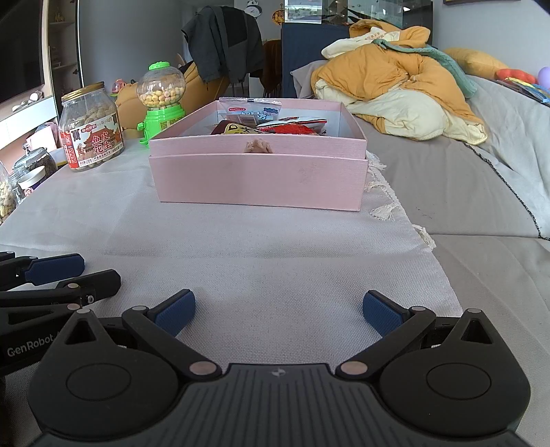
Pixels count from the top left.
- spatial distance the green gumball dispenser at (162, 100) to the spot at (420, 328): 43.8 cm
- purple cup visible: No
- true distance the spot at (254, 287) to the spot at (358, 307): 6.7 cm
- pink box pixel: (258, 179)
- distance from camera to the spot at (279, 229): 21.0 cm
